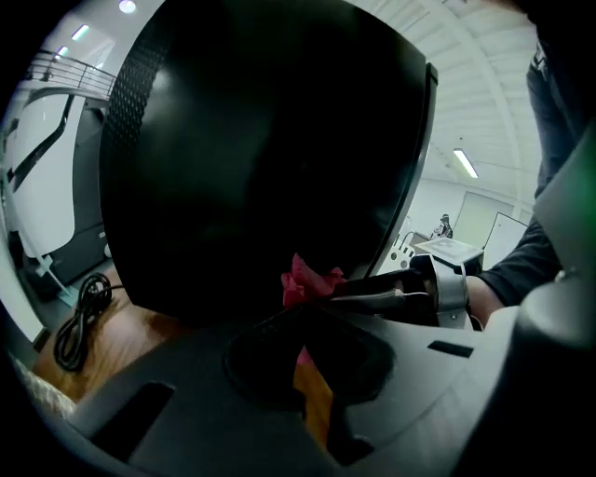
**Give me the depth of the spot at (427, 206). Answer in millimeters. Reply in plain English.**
The spot at (427, 206) lies at roughly 4070 mm from the camera.

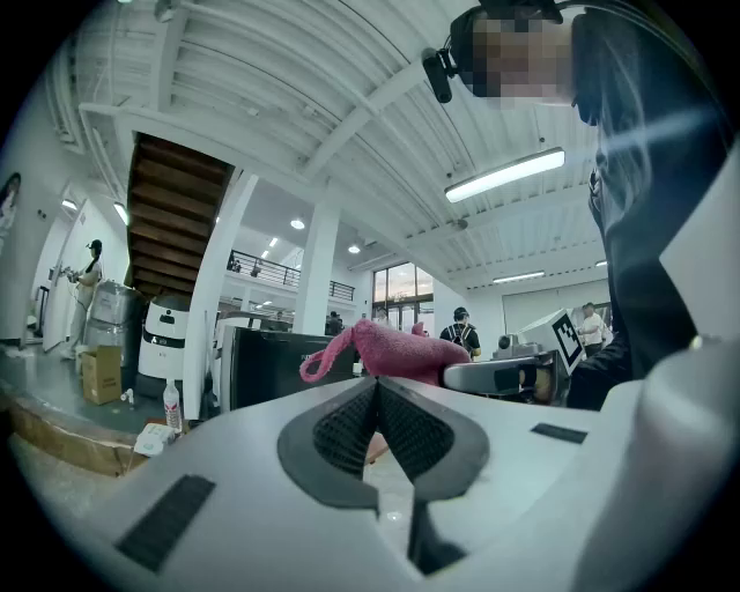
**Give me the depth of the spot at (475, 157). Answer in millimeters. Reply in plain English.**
The spot at (475, 157) lies at roughly 1363 mm from the camera.

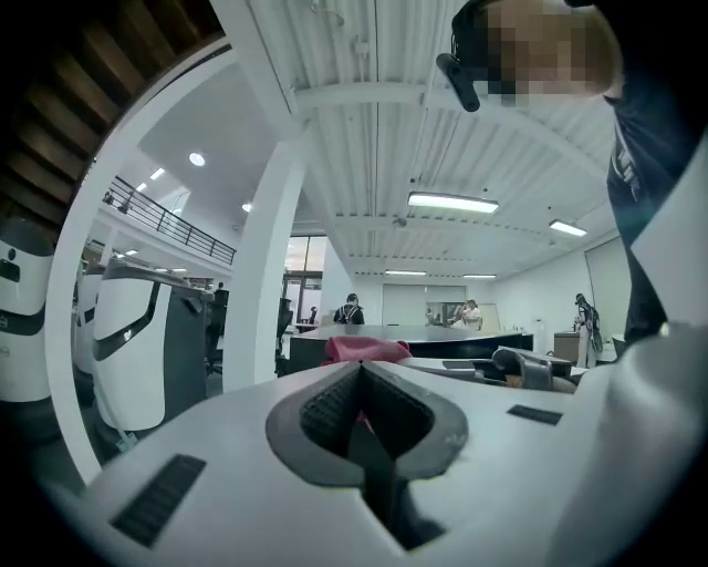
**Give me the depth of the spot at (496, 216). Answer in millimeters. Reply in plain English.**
The spot at (496, 216) lies at roughly 2318 mm from the camera.

